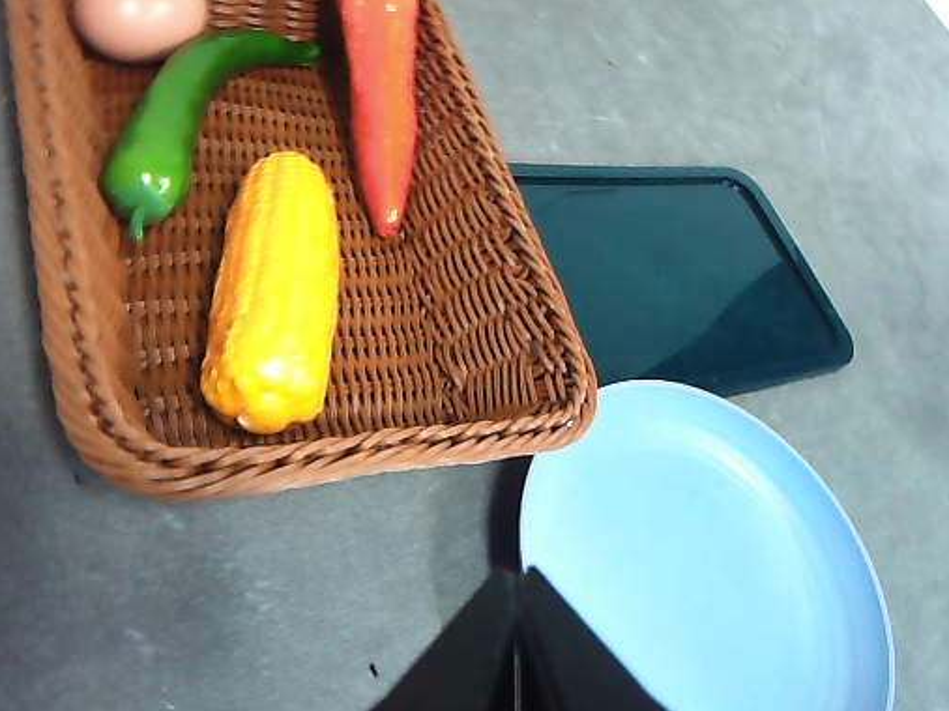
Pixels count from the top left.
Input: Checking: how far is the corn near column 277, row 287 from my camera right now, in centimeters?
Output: 31.6 cm or so.
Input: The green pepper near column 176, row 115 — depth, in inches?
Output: 14.2 in or so.
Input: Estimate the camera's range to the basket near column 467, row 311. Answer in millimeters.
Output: Roughly 391 mm.
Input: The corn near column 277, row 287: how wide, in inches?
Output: roughly 1.8 in
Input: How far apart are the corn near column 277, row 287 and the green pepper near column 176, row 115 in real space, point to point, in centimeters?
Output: I'd say 10.4 cm.
